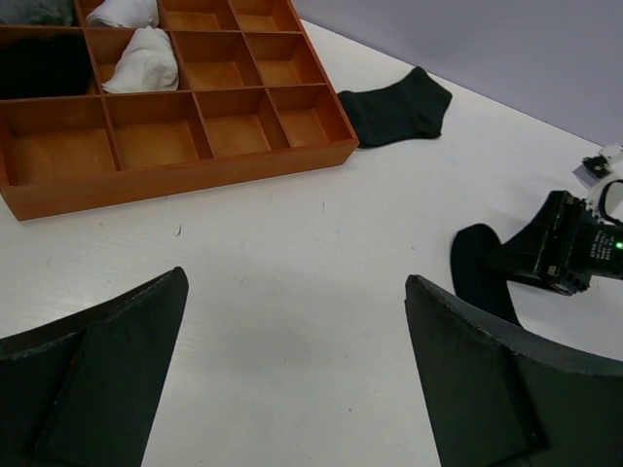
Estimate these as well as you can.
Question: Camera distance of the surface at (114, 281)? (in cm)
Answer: I'd say 33.8 cm.

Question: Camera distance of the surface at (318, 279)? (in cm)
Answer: I'd say 41.2 cm.

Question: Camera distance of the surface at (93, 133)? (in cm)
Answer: I'd say 37.7 cm.

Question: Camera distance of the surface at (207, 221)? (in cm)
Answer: I'd say 39.3 cm.

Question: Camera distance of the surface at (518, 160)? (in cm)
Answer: I'd say 63.3 cm.

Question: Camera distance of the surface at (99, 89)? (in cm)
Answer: I'd say 35.7 cm.

